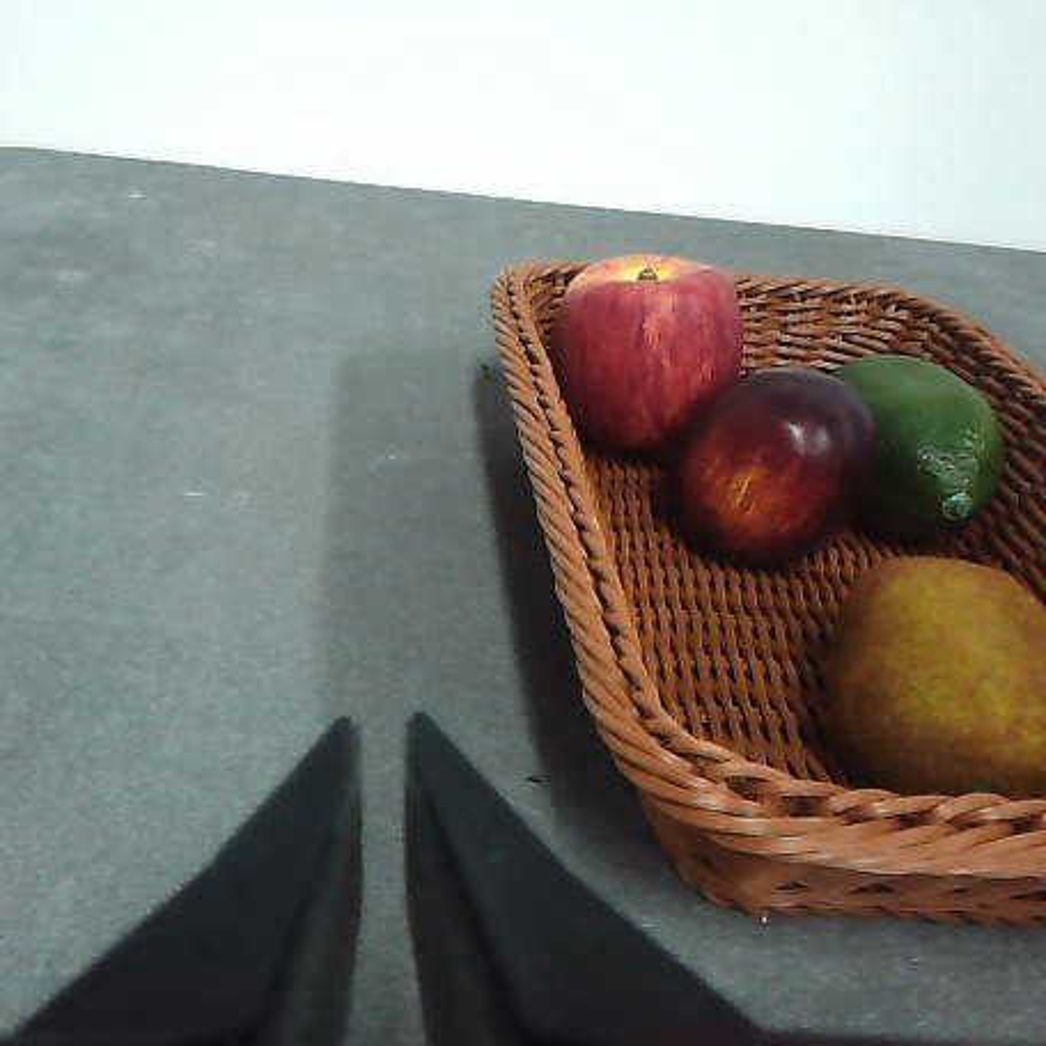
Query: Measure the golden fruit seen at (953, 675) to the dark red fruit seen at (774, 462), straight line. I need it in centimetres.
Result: 9.1 centimetres.
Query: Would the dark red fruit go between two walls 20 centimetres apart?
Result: Yes.
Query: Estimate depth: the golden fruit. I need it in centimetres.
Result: 24.6 centimetres.
